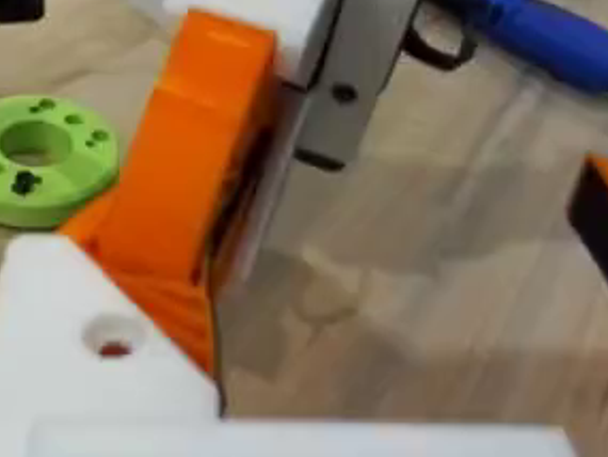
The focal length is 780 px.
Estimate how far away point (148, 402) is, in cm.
9.9
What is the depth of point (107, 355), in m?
0.110
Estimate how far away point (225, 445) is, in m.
0.087
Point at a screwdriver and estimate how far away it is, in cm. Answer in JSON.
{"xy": [570, 45], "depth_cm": 57.1}
